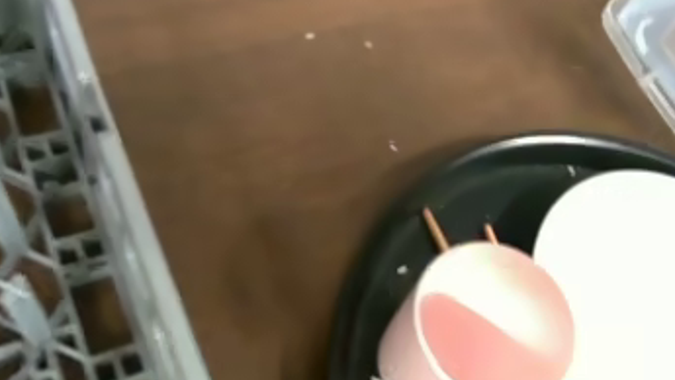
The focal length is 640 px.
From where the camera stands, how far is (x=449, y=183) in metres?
0.415

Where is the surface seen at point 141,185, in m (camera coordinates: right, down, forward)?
(-0.117, -0.003, 0.372)

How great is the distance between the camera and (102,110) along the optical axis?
274mm

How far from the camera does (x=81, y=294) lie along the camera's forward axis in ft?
1.074

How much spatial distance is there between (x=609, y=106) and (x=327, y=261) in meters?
0.259

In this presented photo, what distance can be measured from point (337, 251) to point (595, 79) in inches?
10.25

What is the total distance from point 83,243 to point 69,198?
0.032 meters

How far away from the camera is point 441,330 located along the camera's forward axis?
32.4cm

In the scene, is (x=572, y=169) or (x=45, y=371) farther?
(x=572, y=169)

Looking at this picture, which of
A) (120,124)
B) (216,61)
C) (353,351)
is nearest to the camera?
(353,351)

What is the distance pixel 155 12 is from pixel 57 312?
22.8 cm

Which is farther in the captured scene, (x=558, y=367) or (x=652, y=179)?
(x=652, y=179)

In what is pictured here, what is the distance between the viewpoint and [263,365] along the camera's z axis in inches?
13.28

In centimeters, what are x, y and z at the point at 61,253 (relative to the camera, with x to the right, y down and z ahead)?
(-15.0, 3.4, 33.1)

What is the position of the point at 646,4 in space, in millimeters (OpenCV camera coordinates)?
(229, -137, 513)

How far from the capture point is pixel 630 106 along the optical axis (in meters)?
0.502

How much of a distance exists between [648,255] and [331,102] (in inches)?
9.00

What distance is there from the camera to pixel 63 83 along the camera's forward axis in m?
0.331

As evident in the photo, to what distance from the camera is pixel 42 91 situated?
1.239 ft

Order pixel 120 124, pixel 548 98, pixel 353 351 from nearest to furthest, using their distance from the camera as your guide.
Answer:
pixel 353 351 < pixel 120 124 < pixel 548 98

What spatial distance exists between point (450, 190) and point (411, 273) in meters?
0.066

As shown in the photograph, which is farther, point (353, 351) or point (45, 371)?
point (353, 351)

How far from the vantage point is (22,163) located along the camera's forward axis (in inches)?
13.50
